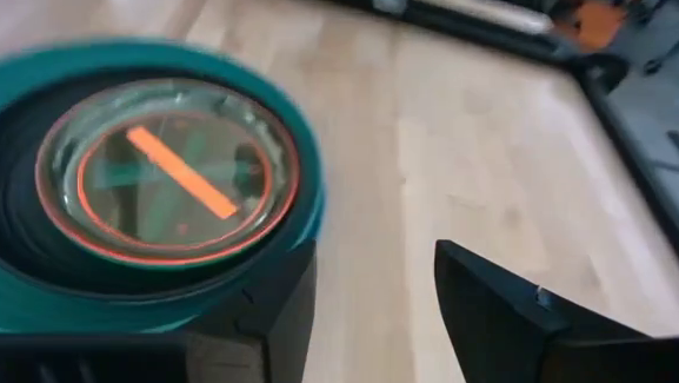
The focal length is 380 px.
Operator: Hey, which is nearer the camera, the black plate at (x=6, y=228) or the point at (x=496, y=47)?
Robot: the black plate at (x=6, y=228)
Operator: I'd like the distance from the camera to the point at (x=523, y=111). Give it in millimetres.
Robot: 489 mm
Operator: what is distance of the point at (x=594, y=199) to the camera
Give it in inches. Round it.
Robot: 16 in
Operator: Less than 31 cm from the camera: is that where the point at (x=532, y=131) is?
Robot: nope
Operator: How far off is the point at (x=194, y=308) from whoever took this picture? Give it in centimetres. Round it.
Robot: 20 cm
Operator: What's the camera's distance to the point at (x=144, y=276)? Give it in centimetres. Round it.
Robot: 20 cm
